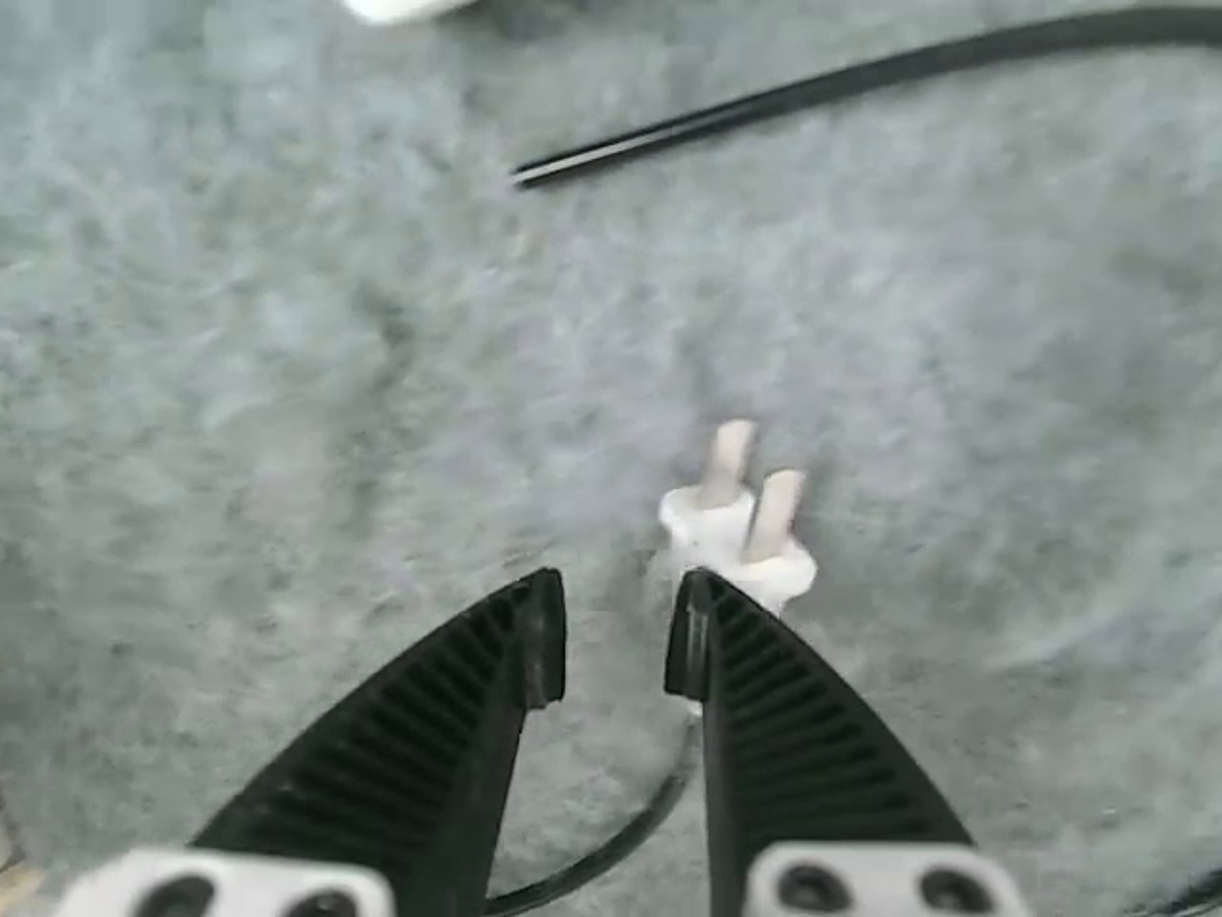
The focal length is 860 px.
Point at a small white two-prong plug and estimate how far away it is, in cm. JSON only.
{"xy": [728, 530], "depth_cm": 14.2}
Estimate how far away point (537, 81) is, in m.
0.113
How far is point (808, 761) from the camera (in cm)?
9.2
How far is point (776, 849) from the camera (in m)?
0.077
